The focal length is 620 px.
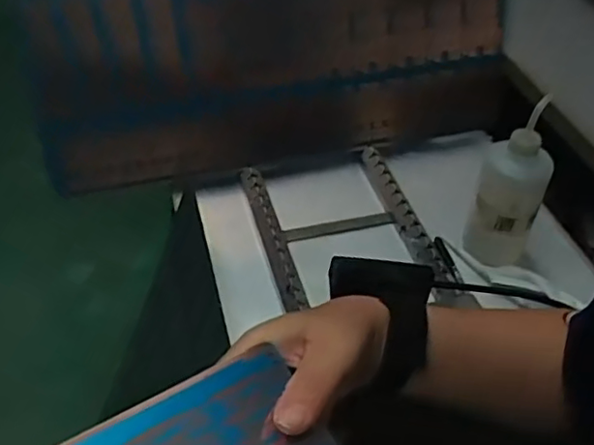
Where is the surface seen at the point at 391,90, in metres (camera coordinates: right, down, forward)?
(0.136, -0.191, 0.900)

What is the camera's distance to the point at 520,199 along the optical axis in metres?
0.684

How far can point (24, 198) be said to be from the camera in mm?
1335

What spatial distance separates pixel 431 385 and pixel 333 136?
0.571 meters

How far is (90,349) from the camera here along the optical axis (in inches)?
60.47

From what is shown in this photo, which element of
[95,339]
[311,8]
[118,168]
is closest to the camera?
[118,168]

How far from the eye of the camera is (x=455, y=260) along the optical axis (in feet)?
2.530

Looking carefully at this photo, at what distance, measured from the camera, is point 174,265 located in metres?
0.804

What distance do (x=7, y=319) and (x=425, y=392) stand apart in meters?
1.312

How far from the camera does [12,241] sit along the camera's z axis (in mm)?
1387

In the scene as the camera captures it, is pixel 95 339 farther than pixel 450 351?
Yes

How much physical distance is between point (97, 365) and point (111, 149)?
0.911 m

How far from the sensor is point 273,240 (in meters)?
0.761

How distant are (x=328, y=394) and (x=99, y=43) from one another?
592 mm

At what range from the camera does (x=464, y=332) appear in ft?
1.371

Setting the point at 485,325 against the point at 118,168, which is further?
the point at 118,168

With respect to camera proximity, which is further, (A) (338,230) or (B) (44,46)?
(A) (338,230)

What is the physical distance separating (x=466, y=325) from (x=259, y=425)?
0.179m

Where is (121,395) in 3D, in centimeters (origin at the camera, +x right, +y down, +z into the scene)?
(-27.3, 26.8, 96.6)

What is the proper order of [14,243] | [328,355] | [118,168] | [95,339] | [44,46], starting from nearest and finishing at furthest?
[328,355]
[44,46]
[118,168]
[14,243]
[95,339]

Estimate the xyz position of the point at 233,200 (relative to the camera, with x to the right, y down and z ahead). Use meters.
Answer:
(-0.089, -0.031, 0.878)

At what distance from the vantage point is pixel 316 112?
35.22 inches

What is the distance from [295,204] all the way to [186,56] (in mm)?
286
